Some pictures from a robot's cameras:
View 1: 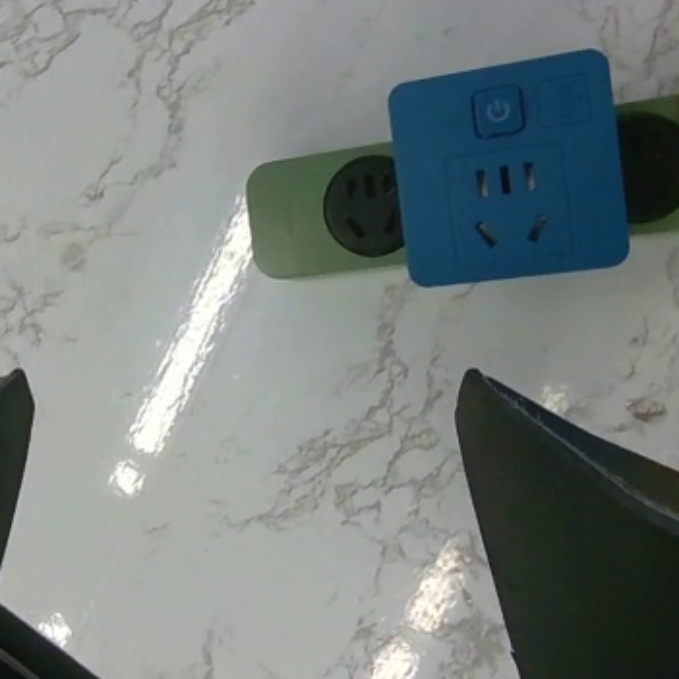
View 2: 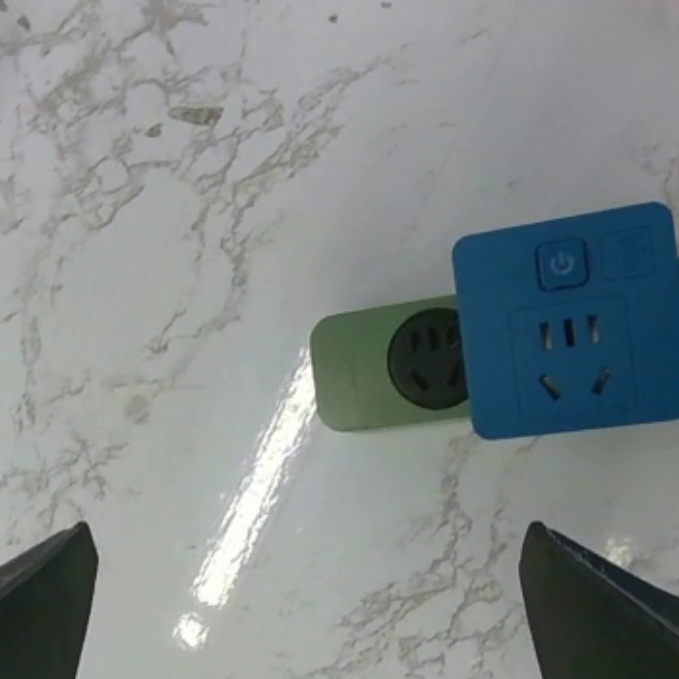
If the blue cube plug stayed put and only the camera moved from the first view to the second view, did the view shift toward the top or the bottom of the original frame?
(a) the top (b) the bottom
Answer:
a
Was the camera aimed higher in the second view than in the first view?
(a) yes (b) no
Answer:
a
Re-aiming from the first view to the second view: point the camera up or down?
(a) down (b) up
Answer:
b
